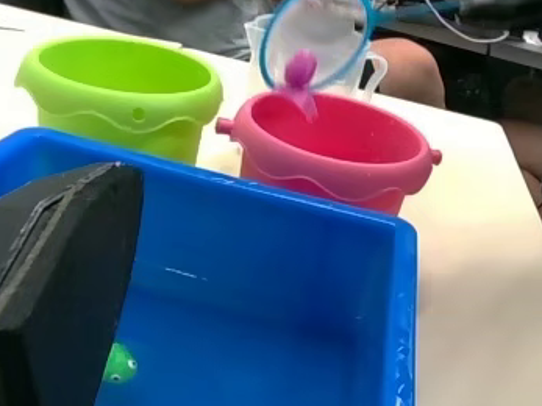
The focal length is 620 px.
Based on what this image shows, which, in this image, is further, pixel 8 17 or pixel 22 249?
pixel 8 17

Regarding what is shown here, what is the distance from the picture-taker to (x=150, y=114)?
0.342 metres

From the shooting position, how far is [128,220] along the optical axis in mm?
94

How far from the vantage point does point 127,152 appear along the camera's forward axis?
0.313 m

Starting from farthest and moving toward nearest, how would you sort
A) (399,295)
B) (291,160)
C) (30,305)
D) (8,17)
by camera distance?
(8,17)
(291,160)
(399,295)
(30,305)

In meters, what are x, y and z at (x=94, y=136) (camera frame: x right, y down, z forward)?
(-0.098, -0.038, 0.351)

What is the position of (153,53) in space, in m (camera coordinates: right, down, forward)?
(-0.081, -0.102, 0.423)

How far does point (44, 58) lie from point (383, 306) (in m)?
0.257

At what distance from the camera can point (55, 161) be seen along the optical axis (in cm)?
31.1

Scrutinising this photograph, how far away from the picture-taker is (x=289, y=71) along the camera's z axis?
0.393 meters

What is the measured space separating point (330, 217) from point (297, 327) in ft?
0.192

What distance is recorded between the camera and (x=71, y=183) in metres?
0.080

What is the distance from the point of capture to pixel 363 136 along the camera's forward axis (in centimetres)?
40.0

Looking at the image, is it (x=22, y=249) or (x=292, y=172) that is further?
(x=292, y=172)

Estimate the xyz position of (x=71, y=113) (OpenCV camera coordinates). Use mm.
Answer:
(-111, -50, 348)

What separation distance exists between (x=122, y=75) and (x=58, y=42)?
4.8 centimetres

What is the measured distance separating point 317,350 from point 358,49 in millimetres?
199

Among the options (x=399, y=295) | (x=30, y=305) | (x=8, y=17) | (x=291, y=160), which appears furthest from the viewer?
(x=8, y=17)

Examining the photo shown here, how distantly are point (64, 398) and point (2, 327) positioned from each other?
0.015 meters

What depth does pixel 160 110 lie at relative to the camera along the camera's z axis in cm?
34.2

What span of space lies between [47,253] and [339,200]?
0.258 metres

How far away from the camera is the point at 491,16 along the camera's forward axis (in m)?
0.329
